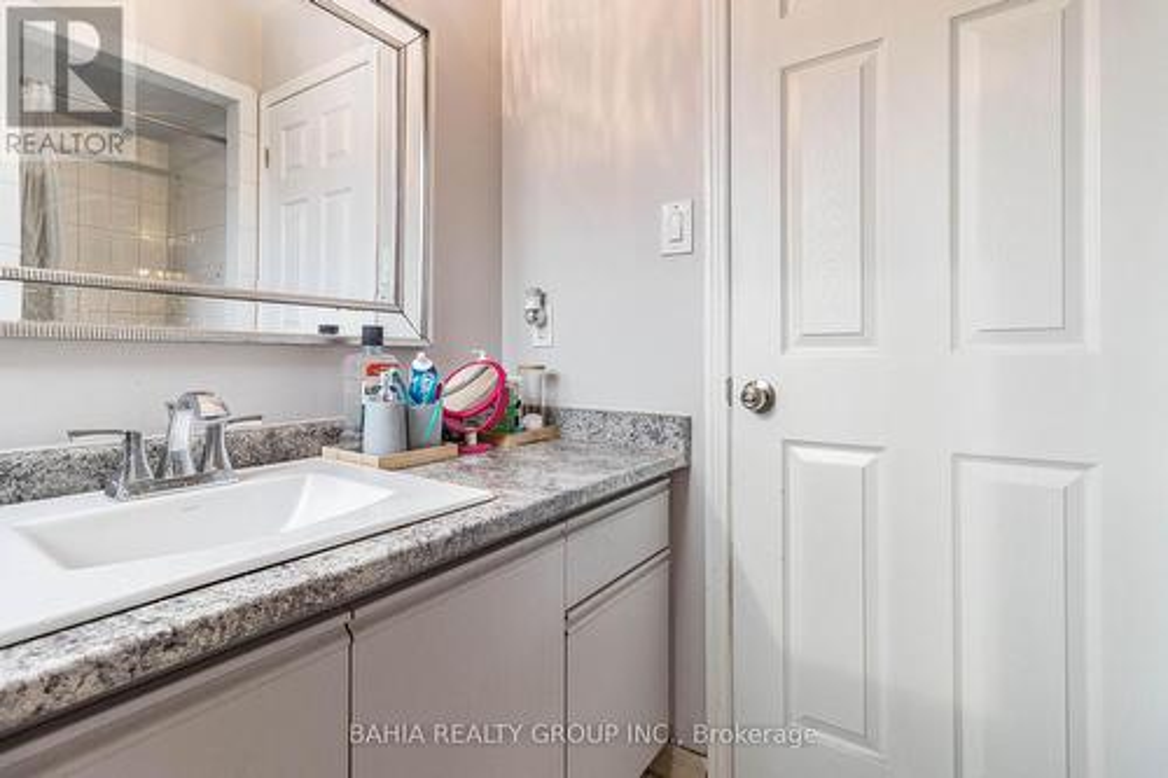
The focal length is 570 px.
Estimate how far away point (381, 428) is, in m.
1.085
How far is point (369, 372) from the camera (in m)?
1.177
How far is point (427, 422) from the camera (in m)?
1.147
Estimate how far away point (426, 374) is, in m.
1.162
